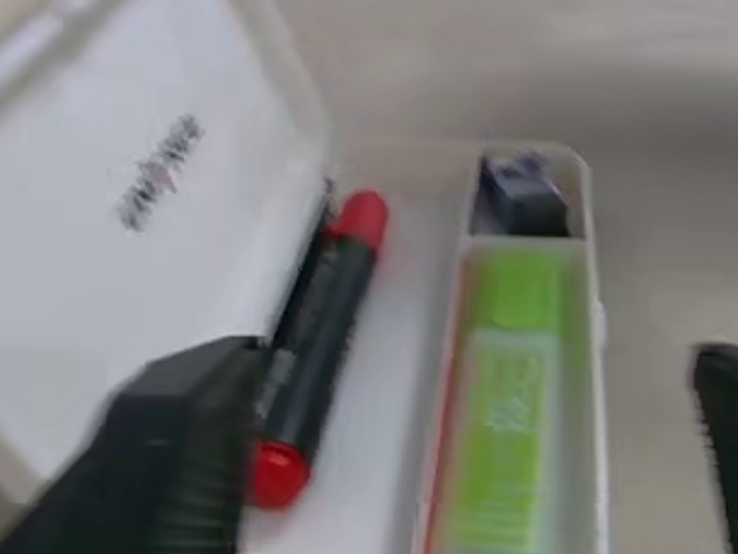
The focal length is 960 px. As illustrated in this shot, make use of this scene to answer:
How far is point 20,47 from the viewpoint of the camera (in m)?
0.18

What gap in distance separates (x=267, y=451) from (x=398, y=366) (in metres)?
0.05

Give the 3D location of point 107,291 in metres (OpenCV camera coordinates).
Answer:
(-0.051, 0.003, 0.187)

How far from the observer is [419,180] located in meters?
0.30

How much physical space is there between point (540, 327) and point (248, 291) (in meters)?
0.07

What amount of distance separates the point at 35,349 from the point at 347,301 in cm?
9.2

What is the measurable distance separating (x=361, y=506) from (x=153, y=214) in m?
0.08

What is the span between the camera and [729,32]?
0.42 m

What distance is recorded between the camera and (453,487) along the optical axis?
201mm

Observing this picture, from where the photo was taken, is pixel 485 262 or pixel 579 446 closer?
pixel 579 446

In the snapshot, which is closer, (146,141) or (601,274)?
(146,141)

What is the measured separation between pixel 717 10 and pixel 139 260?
0.35m

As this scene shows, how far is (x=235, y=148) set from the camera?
0.24m

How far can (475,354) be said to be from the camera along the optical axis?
0.23 m

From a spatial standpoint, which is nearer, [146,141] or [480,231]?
[146,141]

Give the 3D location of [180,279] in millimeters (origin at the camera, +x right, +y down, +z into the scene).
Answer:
(-41, 1, 209)

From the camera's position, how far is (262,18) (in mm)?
270

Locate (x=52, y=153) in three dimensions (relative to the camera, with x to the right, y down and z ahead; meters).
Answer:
(-0.060, -0.023, 0.185)

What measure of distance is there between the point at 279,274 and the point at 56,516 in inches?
6.78

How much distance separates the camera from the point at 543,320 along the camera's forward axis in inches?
9.40

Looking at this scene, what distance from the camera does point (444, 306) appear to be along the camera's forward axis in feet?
0.87
